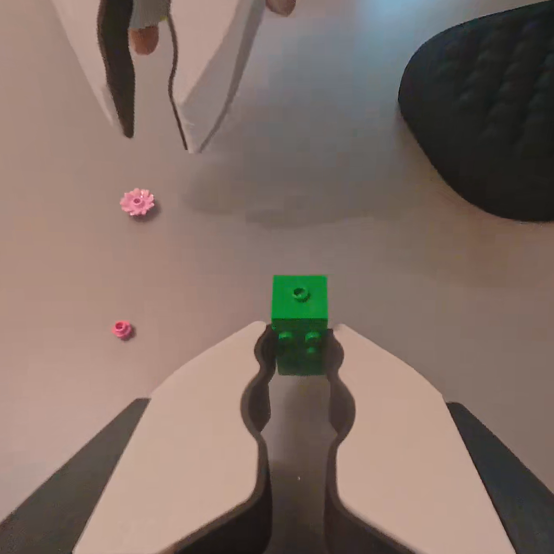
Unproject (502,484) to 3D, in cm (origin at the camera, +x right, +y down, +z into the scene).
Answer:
(4.0, 3.7, 6.7)

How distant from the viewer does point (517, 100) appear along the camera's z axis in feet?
0.691

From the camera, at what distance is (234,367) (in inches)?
4.03

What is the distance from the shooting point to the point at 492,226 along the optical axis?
0.643 feet

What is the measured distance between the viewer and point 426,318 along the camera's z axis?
171 mm

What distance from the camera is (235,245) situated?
0.650 ft

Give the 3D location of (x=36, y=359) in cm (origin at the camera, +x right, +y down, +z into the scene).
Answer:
(-9.6, 3.6, 17.2)

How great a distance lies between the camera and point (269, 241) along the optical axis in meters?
0.199

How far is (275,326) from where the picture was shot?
120 mm

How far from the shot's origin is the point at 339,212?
0.673 feet

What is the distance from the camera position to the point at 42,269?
7.75 inches

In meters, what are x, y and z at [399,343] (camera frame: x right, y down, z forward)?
(0.050, 0.029, 0.165)
